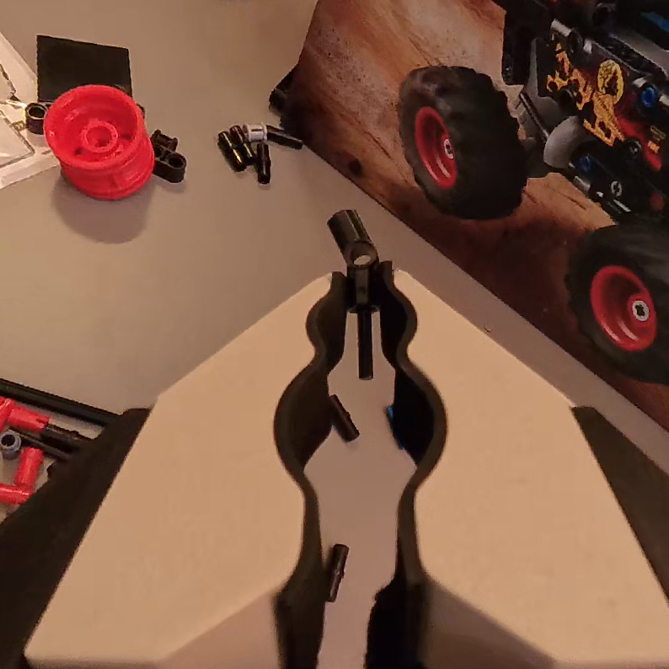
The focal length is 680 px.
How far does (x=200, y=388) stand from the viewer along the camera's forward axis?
0.324 feet

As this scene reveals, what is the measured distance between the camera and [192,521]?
0.255ft

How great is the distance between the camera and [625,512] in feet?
0.254

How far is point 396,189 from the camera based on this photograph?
263 millimetres

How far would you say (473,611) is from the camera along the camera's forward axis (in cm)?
6.7

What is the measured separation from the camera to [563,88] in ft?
0.649

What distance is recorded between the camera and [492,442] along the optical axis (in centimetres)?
8.8

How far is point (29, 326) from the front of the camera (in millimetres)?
208
